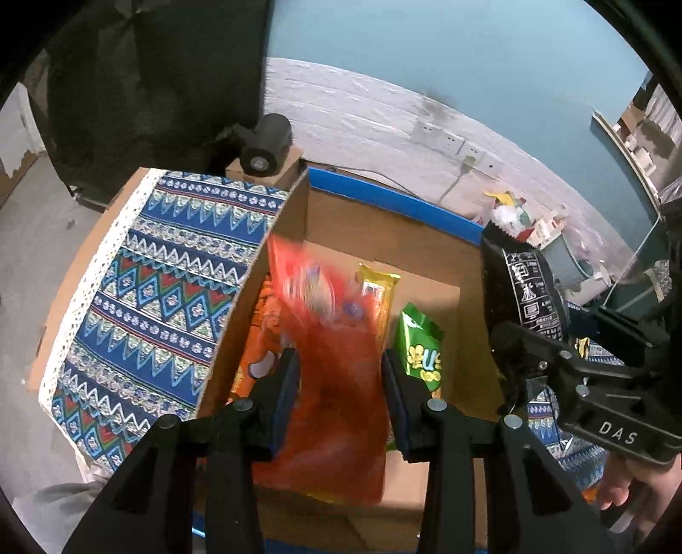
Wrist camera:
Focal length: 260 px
[request] Which of these two is further from the camera: the point at 319,154, the point at 420,343?
[reply] The point at 319,154.
[request] Is the camera closer to the point at 296,97 than to the point at 354,235? Reply YES or NO.
[reply] NO.
[request] How far is the point at 420,343 to the point at 354,235? Measure in metres.
[reply] Approx. 0.144m.
[request] Which sits in front relative to the camera, the point at 296,281 or the point at 158,114?
[reply] The point at 296,281.
